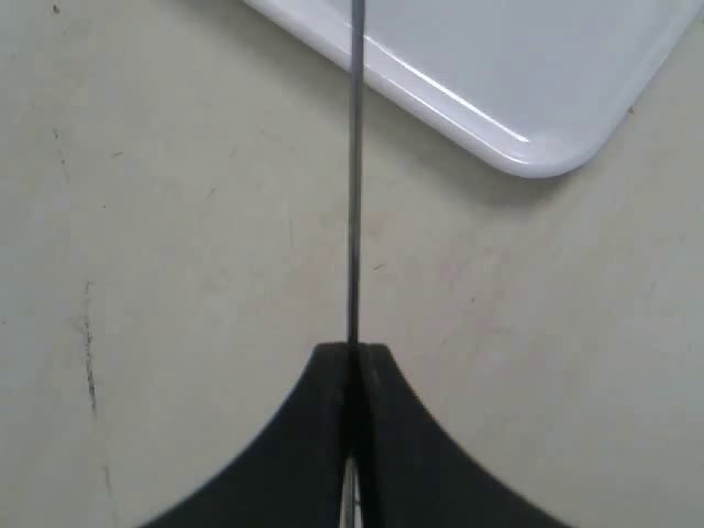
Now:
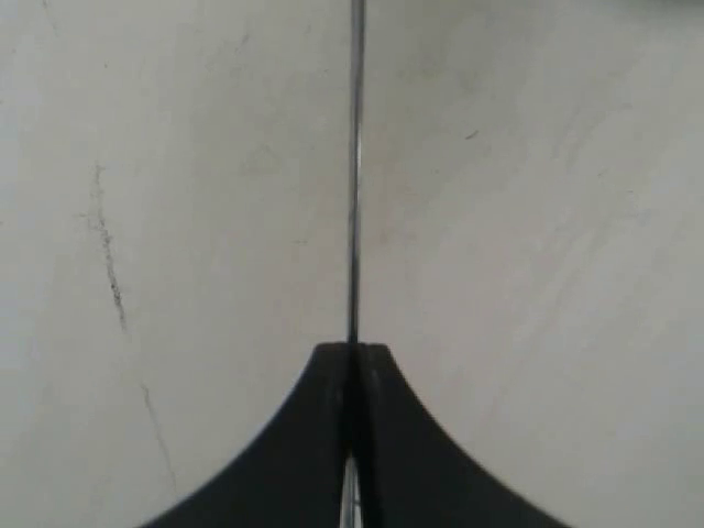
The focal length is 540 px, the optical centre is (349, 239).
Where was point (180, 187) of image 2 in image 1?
[152, 298]
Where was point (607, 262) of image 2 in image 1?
[483, 366]
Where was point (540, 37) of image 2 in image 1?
[423, 200]
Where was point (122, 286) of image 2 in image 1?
[96, 379]
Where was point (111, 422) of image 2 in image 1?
[74, 501]
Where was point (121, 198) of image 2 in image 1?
[103, 306]
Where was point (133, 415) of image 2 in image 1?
[94, 494]
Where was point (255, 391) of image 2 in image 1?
[201, 473]
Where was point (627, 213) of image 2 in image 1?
[494, 329]
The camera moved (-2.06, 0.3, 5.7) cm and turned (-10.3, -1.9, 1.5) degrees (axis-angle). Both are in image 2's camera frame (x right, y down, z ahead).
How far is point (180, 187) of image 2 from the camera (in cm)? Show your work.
In image 1: (152, 298)
Lens distortion: small
With the camera's turn undone = (152, 298) rotated by (10.3, 1.9, -1.5) degrees = (173, 205)
Shift in y = 205 − 187 = 18 px
Pixels from centre = 205 − 239 = -34 px
Depth = (focal length × move down − pixels from centre × move ahead) ÷ shift = (540 × 0.3 − (-34) × 5.7) ÷ 18 = (162 − (-193.8)) ÷ 18 = 355.8 ÷ 18 = 19.8 cm
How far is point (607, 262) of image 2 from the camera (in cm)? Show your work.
In image 1: (483, 366)
Lens distortion: small
With the camera's turn undone = (483, 366) rotated by (10.3, 1.9, -1.5) degrees = (501, 264)
Shift in x = 501 − 607 = -106 px
Pixels from centre = 501 − 349 = 152 px
Depth = (focal length × move right − pixels from centre × move ahead) ÷ shift = (540 × (-2.06) − 152 × 5.7) ÷ (-106) = (-1112.4 − 866.4) ÷ (-106) = -1978.8 ÷ (-106) = 18.7 cm
